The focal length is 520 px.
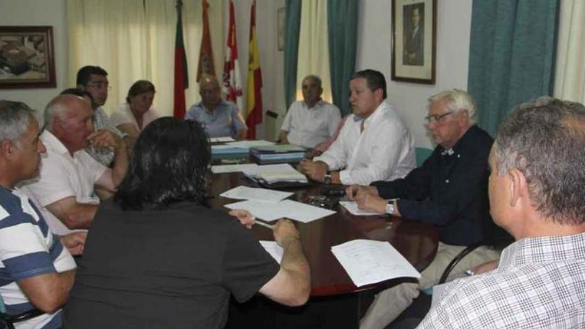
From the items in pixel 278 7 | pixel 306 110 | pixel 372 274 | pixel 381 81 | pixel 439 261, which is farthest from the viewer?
pixel 278 7

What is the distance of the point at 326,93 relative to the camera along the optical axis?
16.2 feet

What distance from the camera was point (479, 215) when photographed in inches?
86.9

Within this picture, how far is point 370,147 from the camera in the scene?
3085 mm

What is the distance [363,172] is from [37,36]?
13.5 ft

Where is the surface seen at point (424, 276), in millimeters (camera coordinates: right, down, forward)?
(571, 485, 2277)

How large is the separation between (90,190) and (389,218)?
138cm

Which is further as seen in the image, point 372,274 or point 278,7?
point 278,7

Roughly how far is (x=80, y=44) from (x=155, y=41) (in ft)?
2.57

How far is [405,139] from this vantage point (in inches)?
120

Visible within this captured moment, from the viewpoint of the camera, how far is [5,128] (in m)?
1.56

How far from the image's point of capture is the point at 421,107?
3643mm

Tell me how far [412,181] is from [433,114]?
1.20 ft

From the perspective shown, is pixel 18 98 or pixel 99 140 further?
pixel 18 98

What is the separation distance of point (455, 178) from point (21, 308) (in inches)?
67.2

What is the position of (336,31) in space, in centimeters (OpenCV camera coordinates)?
(39, -116, 450)

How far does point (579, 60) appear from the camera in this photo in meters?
2.33

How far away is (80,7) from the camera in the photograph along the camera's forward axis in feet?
17.5

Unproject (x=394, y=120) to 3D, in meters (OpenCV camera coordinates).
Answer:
(0.59, -0.25, 3.04)

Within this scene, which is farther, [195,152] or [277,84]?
[277,84]

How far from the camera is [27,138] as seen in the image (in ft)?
5.23

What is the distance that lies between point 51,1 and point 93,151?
3.26 metres

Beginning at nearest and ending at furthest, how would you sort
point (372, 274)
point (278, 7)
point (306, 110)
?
point (372, 274)
point (306, 110)
point (278, 7)
